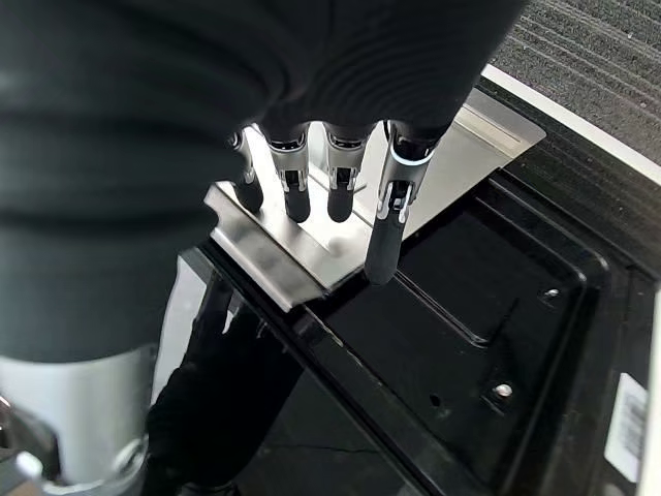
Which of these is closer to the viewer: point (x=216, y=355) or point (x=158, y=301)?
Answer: point (x=158, y=301)
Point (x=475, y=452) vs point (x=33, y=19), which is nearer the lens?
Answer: point (x=33, y=19)
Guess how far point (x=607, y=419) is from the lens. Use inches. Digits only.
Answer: 5.6
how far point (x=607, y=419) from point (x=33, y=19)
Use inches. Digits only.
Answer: 8.5
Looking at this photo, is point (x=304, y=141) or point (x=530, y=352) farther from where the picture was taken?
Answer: point (x=530, y=352)
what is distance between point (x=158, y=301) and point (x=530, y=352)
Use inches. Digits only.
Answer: 6.9
